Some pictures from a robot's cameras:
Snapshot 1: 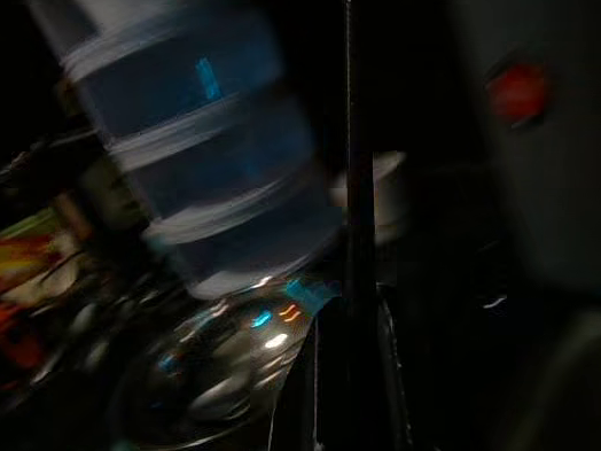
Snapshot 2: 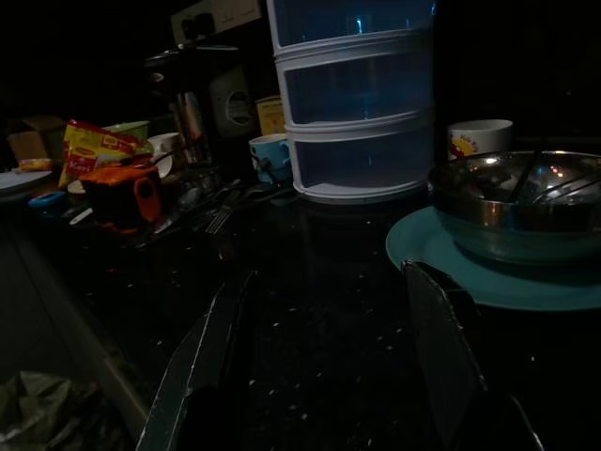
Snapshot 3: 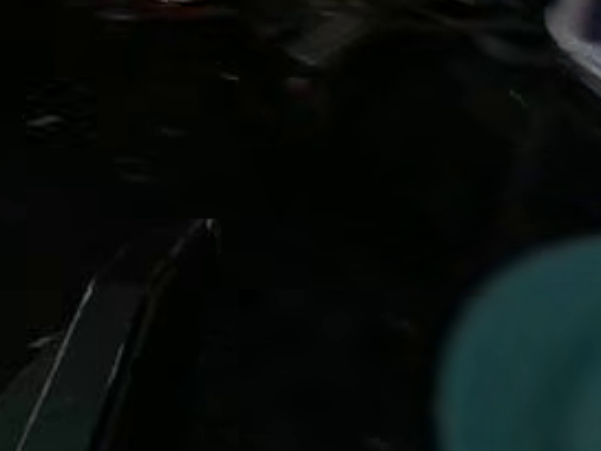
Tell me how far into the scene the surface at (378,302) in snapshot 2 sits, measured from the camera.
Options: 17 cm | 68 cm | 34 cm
34 cm
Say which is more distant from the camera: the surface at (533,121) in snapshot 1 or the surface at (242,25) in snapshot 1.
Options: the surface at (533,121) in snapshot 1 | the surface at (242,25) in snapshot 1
the surface at (242,25) in snapshot 1
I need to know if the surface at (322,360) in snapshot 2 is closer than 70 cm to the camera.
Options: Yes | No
Yes
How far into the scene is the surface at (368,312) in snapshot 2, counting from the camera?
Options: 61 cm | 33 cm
33 cm
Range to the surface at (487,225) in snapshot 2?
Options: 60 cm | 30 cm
30 cm
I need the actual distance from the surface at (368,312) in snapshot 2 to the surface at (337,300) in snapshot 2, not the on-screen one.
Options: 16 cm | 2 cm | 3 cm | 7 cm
3 cm
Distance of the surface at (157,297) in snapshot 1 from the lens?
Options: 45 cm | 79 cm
79 cm
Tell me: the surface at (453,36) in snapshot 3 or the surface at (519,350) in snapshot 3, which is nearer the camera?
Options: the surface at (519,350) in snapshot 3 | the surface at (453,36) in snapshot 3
the surface at (519,350) in snapshot 3
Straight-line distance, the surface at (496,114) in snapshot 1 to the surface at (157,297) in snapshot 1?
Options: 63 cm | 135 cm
63 cm
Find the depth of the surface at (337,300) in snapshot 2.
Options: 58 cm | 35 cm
35 cm
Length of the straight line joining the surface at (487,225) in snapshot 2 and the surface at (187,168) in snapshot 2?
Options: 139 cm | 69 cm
69 cm
